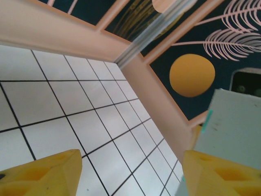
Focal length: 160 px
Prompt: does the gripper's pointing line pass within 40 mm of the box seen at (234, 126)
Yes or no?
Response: no

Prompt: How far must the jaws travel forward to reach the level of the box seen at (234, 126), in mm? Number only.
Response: 32

